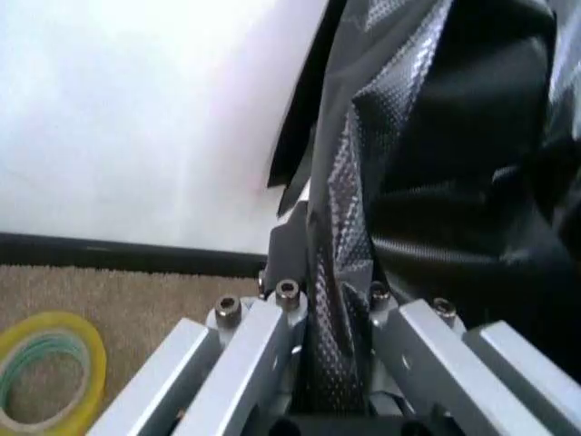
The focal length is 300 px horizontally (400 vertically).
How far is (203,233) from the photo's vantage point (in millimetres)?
476

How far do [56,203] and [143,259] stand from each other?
132 millimetres

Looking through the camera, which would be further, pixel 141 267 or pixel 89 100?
pixel 141 267

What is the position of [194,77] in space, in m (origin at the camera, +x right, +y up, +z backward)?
(-0.102, 0.116, -0.311)

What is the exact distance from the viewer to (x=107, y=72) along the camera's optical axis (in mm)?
286

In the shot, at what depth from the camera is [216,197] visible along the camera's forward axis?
1.413 feet

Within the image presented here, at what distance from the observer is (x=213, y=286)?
0.537 meters

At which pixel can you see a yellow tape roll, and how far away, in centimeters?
[45,373], 37.2 centimeters

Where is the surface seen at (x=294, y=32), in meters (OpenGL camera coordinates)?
(0.004, 0.150, -0.307)

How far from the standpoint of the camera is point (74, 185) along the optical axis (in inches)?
14.09

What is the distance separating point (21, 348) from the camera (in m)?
0.343

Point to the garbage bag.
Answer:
[427, 181]

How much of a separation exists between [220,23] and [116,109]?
13.3 centimetres

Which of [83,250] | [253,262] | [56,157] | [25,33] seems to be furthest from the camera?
[253,262]

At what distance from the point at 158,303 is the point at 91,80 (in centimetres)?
27.9

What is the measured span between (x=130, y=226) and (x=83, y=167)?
0.097m

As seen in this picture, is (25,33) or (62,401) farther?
(62,401)

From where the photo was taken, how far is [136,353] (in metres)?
0.431

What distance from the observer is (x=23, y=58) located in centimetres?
26.2
